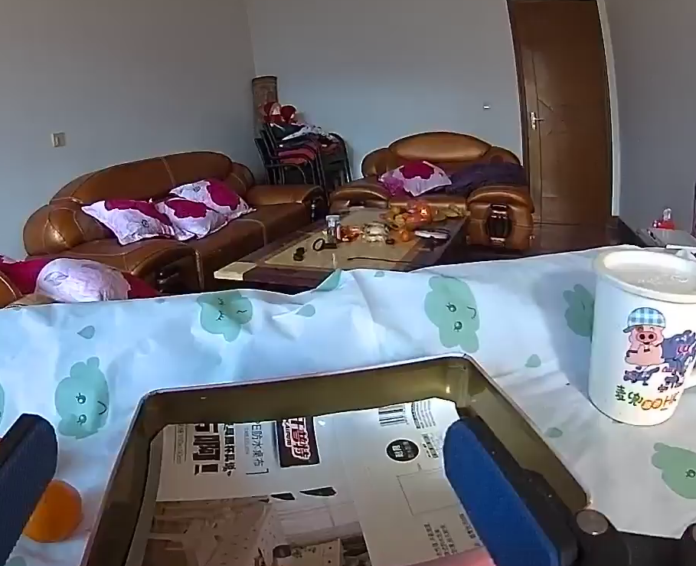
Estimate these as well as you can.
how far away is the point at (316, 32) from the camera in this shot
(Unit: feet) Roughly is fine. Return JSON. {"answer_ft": 14}
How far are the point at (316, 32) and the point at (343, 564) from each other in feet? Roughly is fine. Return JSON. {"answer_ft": 16}
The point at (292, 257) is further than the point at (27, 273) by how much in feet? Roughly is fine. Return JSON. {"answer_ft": 2}
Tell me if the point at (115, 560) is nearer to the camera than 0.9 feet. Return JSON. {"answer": true}
